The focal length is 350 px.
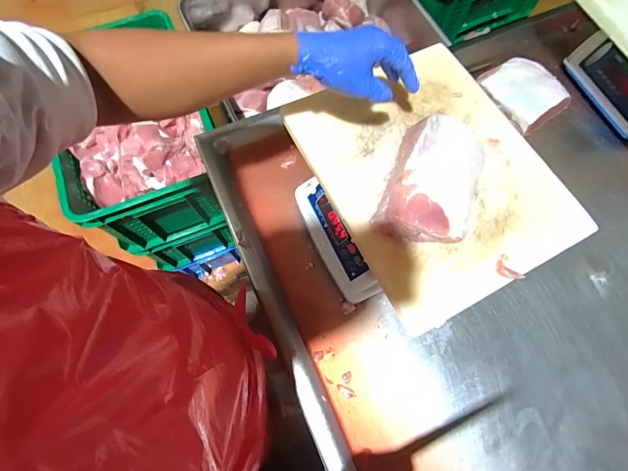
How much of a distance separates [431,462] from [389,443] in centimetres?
6.9

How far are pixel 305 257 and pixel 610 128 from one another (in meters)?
0.716

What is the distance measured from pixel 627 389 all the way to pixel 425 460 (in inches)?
14.49

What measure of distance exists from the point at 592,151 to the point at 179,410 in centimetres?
89.6

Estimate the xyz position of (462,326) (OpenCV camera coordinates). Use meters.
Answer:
(0.255, 0.156, 0.597)

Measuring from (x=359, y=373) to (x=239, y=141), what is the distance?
1.621 ft

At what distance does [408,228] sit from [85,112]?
13.59 inches

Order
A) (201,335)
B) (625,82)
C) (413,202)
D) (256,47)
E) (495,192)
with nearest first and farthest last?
(201,335)
(256,47)
(413,202)
(495,192)
(625,82)

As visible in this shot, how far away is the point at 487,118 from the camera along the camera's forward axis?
0.529m

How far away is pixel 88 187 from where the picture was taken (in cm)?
84.2

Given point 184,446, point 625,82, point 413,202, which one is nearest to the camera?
point 184,446

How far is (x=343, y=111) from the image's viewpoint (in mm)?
534

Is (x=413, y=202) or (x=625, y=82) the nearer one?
(x=413, y=202)

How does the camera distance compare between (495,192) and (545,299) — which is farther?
(545,299)

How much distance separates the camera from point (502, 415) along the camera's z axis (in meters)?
0.562

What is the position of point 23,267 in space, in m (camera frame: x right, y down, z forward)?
(-0.134, 0.015, 0.160)

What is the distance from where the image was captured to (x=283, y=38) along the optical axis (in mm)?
358

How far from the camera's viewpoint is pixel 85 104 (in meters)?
0.290

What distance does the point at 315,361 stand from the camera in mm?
585

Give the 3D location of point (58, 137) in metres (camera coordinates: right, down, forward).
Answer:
(-0.202, -0.077, 0.273)

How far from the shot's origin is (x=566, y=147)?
735mm

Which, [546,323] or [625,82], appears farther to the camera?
[625,82]

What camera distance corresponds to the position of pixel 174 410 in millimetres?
221
